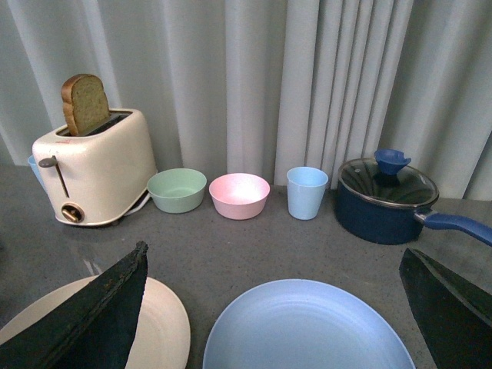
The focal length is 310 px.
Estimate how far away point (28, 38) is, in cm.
57.6
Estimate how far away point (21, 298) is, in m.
0.42
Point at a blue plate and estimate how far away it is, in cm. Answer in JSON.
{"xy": [308, 326], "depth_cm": 38.2}
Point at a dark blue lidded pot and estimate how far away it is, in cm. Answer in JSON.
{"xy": [389, 196], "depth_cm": 49.6}
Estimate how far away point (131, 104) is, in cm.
65.1
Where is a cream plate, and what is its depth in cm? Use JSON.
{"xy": [165, 326], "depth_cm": 36.6}
